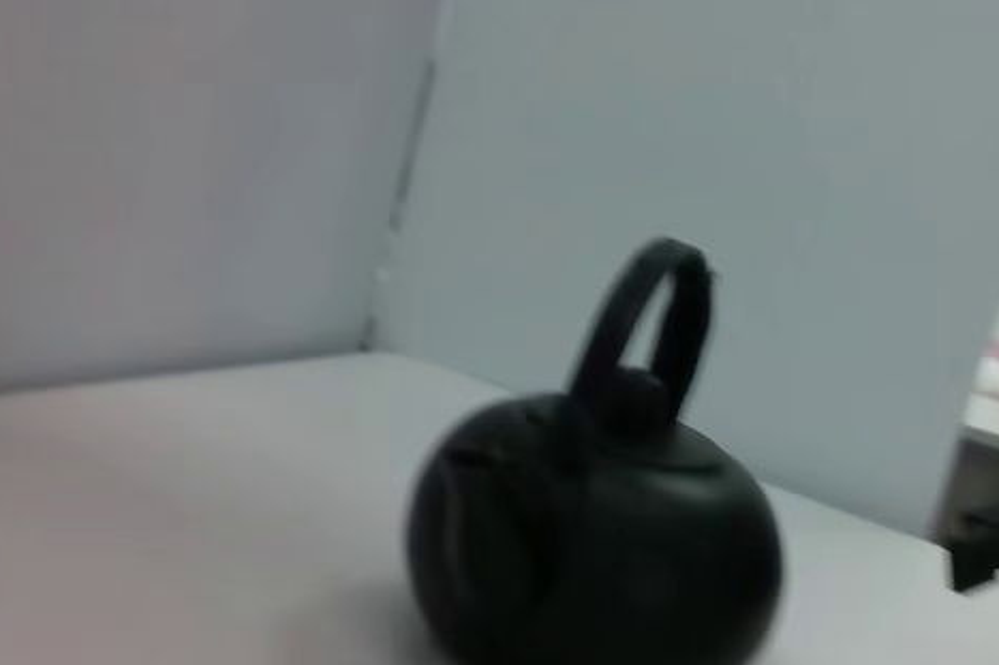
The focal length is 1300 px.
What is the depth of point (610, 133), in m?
0.876
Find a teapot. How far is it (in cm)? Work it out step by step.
Position in the image: (595, 548)
Edges: (520, 398), (759, 645)
Apparent size = √((759 - 520)² + (645 - 398)²) = 344 px
Physical size ≈ 11.6 cm
Distance = focal length × physical size / apparent size = 1300 × 11.6 / 344 = 43.8 cm
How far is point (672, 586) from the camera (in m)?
0.408
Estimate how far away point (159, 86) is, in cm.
65.1
